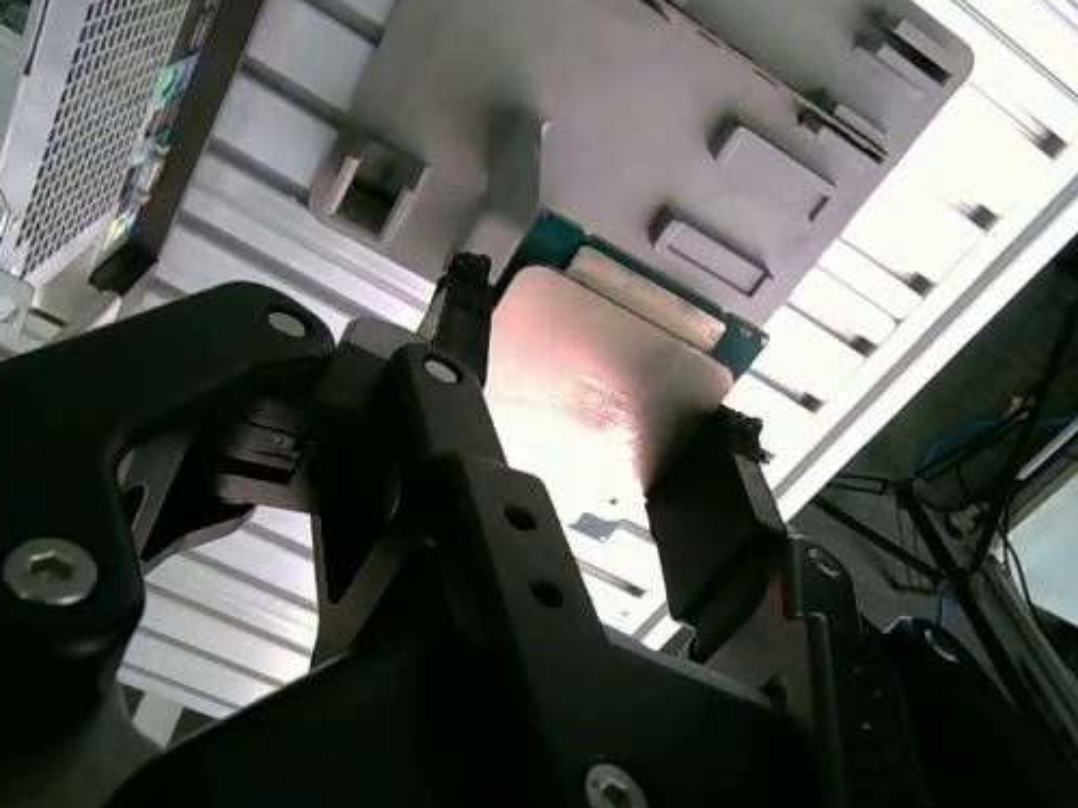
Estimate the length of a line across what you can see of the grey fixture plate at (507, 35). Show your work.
Physical size ~ 23.5 cm
Opposite edges: (368, 67), (911, 142)
Apparent size = sqrt((911 - 368)**2 + (142 - 67)**2) = 548 px
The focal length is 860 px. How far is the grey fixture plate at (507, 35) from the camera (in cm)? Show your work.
Depth = focal length * physical size / apparent size = 860 * 23.5 / 548 = 36.9 cm
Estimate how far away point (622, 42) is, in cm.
35.0
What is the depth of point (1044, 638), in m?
1.185
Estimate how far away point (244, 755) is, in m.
0.061
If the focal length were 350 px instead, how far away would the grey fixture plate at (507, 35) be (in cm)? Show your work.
Depth = focal length * physical size / apparent size = 350 * 23.5 / 548 = 15.0 cm
